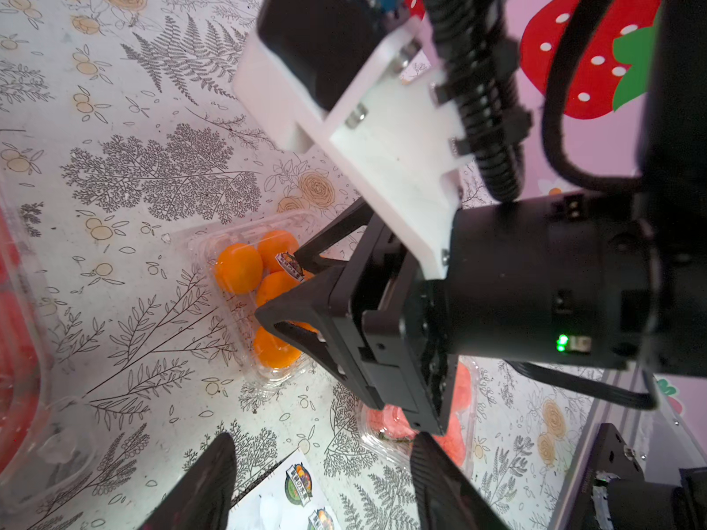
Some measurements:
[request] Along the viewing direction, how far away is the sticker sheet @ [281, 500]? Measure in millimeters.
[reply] About 172 millimeters
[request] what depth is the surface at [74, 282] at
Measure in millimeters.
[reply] About 157 millimeters
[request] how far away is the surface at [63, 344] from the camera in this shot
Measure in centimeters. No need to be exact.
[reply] About 14 centimeters
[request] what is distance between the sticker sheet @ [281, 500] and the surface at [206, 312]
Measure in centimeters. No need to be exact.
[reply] About 12 centimeters
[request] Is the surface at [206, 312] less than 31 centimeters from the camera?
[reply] Yes
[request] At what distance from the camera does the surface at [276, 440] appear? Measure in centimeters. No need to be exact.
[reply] About 18 centimeters
